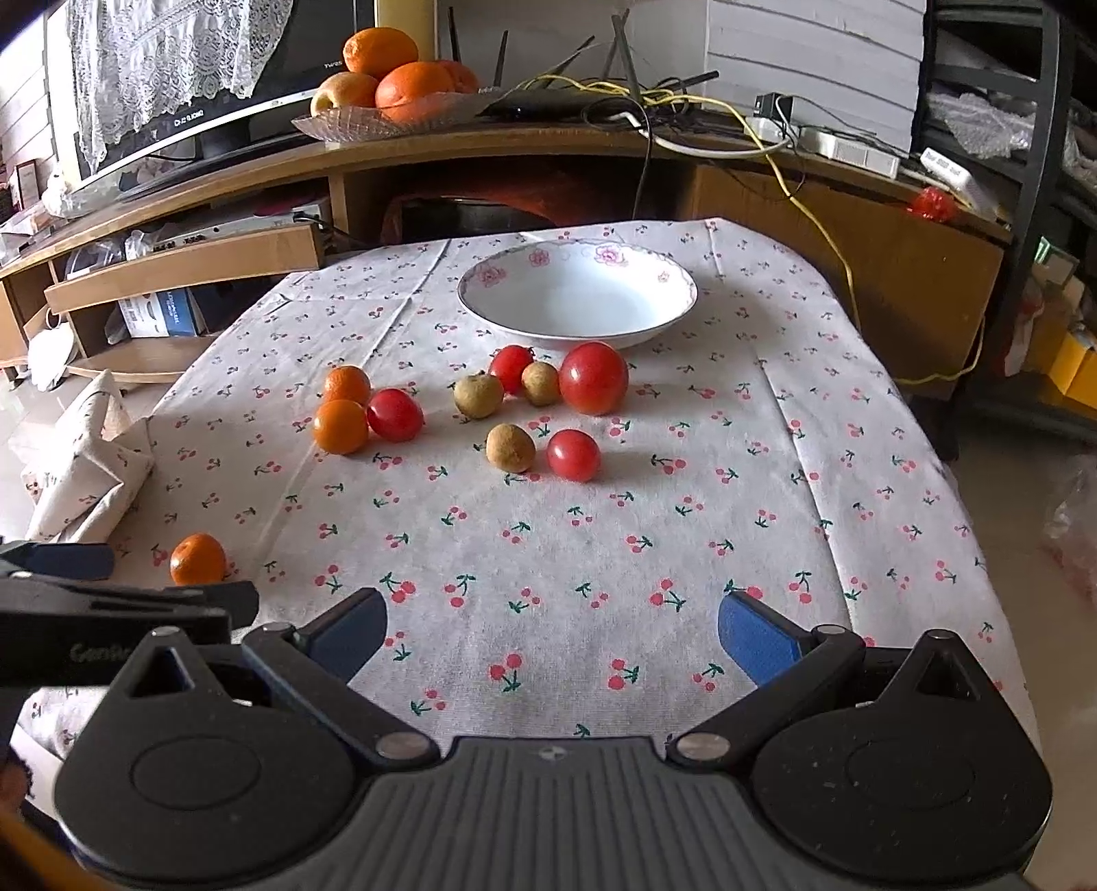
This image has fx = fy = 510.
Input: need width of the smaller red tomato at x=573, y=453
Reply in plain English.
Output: Looks like 0.029 m.
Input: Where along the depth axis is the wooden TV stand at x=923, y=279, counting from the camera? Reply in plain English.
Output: About 0.477 m.
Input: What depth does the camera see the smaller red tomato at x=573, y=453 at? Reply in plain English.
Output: Close to 0.259 m.
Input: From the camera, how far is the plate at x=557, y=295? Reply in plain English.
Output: Approximately 0.411 m.
